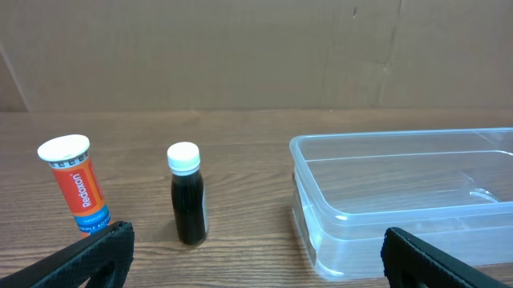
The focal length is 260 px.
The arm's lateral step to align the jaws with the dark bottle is 67 millimeters left.
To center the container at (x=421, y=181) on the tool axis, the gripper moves 226 millimeters right and 130 millimeters down.
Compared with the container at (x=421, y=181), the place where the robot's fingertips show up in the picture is lower.
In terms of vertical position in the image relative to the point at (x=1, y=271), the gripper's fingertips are further up.
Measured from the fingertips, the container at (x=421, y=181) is 347 millimeters away.
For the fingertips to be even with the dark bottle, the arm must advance 137 millimeters.
